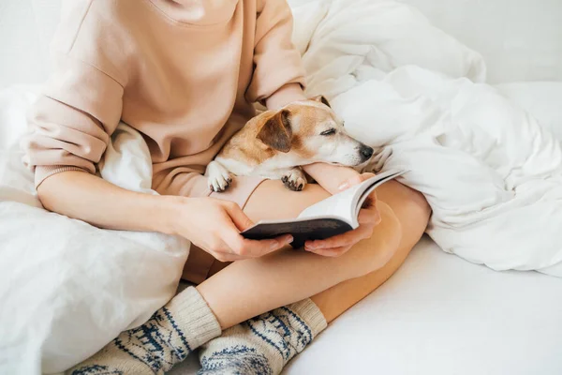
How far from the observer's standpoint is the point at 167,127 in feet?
3.66

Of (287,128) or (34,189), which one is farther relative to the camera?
(287,128)

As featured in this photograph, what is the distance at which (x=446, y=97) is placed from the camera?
4.69 ft

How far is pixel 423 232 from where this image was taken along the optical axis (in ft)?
4.29

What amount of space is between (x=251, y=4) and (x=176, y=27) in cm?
25

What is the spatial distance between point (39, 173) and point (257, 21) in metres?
0.66

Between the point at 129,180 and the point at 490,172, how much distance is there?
872mm

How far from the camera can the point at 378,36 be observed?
1.61 metres

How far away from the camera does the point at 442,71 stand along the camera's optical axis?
1640 millimetres

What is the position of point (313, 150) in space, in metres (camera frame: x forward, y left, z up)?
(1.34, -0.09, 0.10)

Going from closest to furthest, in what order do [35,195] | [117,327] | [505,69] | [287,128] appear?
[117,327] < [35,195] < [287,128] < [505,69]

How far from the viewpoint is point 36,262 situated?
33.0 inches

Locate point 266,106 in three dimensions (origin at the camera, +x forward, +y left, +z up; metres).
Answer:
(1.39, 0.04, 0.23)

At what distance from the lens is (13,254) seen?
0.85 meters

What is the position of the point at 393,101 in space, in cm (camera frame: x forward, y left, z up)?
(135, -31, 23)

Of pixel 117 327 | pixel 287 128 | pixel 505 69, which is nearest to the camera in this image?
pixel 117 327

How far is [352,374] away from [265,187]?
1.44 ft

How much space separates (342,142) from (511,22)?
1.06 meters

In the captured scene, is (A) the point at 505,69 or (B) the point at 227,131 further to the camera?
(A) the point at 505,69

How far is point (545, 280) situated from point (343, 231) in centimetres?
61

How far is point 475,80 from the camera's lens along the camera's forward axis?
172cm

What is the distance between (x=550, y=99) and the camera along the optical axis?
1.63 metres

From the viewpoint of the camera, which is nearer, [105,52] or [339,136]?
[105,52]
